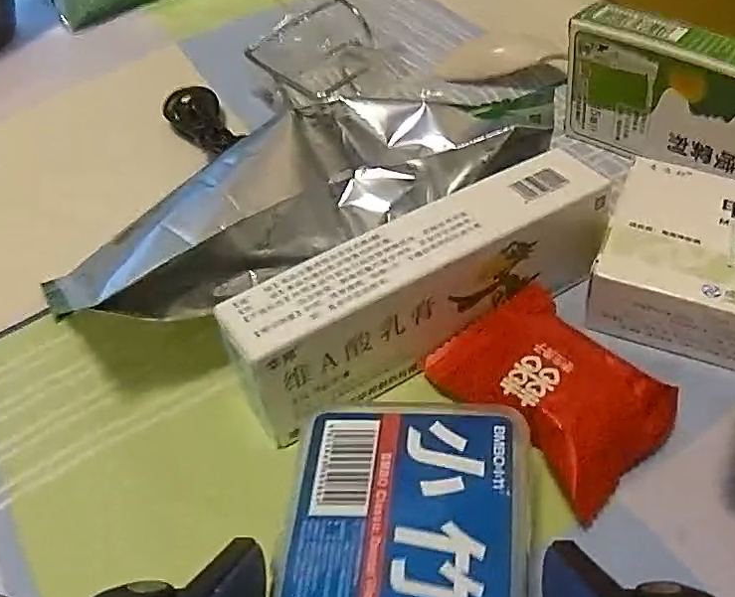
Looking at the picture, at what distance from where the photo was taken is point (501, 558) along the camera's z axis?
0.455ft

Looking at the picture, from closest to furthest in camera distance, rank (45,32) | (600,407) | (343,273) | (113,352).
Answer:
(600,407), (343,273), (113,352), (45,32)

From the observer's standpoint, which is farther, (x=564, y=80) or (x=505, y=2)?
(x=505, y=2)

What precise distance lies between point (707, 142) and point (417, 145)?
0.117 metres

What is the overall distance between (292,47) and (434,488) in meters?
0.237

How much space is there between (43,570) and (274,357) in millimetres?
92

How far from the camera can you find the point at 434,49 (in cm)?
37.0

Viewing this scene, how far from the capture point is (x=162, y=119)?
345 mm

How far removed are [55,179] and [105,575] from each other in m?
0.203

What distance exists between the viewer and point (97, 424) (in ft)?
0.727

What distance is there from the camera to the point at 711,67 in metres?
0.245

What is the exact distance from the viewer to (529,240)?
0.216 m

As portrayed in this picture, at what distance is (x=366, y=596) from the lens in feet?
0.443

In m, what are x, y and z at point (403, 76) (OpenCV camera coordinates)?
(0.016, -0.106, 0.342)

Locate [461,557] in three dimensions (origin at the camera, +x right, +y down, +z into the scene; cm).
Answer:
(1.8, 5.1, 13.9)

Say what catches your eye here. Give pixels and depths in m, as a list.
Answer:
- crinkled silver bag (322, 189): 0.245 m
- red candy pack (556, 402): 0.184 m
- long white cream box (422, 283): 0.202 m
- blue floss box (402, 576): 0.137 m

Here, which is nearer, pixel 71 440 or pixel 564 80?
pixel 71 440

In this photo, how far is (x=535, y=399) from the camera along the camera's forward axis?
0.612 ft
